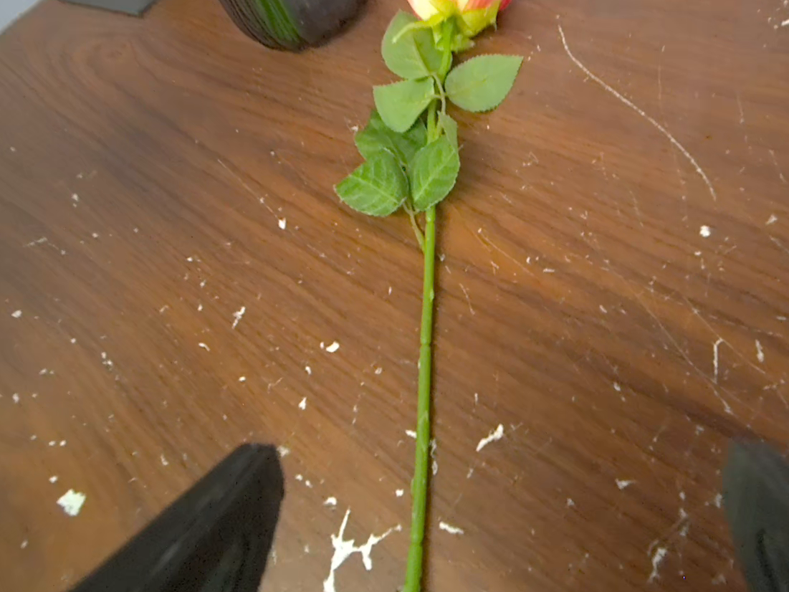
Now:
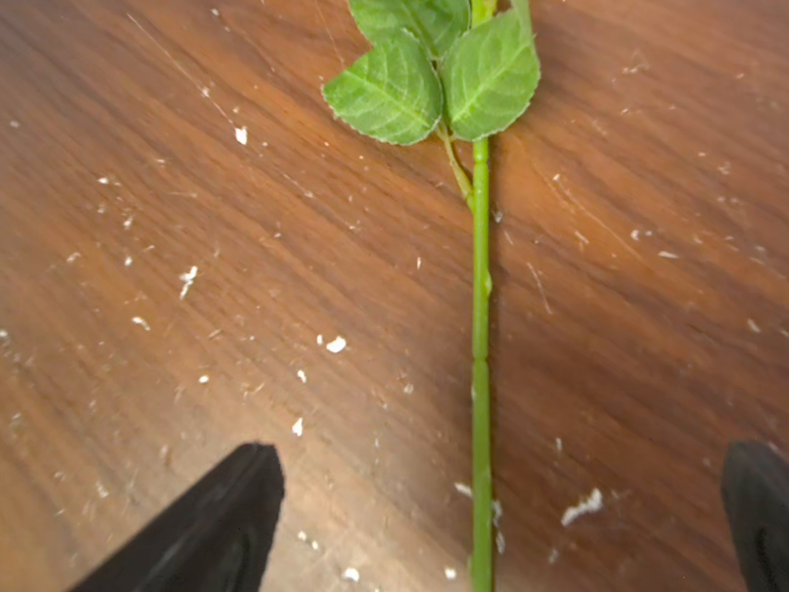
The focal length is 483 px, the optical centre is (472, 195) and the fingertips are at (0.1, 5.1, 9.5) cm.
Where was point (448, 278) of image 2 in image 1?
[409, 298]
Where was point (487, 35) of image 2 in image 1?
[434, 148]
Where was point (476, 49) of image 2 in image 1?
[428, 156]
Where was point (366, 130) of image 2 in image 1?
[359, 208]
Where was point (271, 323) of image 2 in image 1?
[290, 338]
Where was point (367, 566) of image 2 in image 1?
[342, 494]
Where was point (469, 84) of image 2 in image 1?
[424, 177]
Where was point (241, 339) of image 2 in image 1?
[270, 350]
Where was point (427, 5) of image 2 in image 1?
[403, 137]
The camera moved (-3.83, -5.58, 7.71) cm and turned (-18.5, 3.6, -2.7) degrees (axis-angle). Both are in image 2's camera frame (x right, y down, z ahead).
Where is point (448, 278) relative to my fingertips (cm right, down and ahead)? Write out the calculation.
Match in image 1: (409, 298)
Lens distortion: small
Without the rotation = (409, 298) rotated by (18.5, -3.6, 2.7) degrees = (378, 137)
Shift in y = 137 − 278 = -141 px
Pixels from centre = 137 − 195 = -58 px
Depth = (focal length × move down − pixels from centre × move ahead) ÷ shift = (483 × (-5.58) − (-58) × 7.71) ÷ (-141) = (-2695.14 − (-447.18)) ÷ (-141) = -2247.96 ÷ (-141) = 15.9 cm
Right of the camera = (x − centre x) × depth ÷ focal length = (448 − 472) × 15.9 ÷ 483 = -0.8 cm
Down from the camera = (y − centre y) × depth ÷ focal length = (278 − 195) × 15.9 ÷ 483 = 2.7 cm
From the fingertips = (right, down, depth) − fingertips = (-0.8, 2.7, 15.9) − (0.1, 5.1, 9.5) = (-0.9, -2.4, 6.4) cm
Would closing now pinch that exact spot? no
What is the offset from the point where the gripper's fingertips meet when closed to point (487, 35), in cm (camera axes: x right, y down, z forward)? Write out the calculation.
Match in image 1: (434, 148)
Lens distortion: small
Without the rotation = (434, 148) rotated by (18.5, -3.6, 2.7) degrees = (405, -24)
Shift in x = 405 − 487 = -82 px
Pixels from centre = 405 − 472 = -67 px
Depth = (focal length × move right − pixels from centre × move ahead) ÷ shift = (483 × (-3.83) − (-67) × 7.71) ÷ (-82) = (-1849.89 − (-516.57)) ÷ (-82) = -1333.32 ÷ (-82) = 16.3 cm
Right of the camera ≈ 0.5 cm
Down from the camera ≈ -5.0 cm
From the fingertips = (right, down, depth) − fingertips = (0.5, -5.0, 16.3) − (0.1, 5.1, 9.5) = (0.4, -10.1, 6.8) cm
Would closing now pinch that exact spot? no
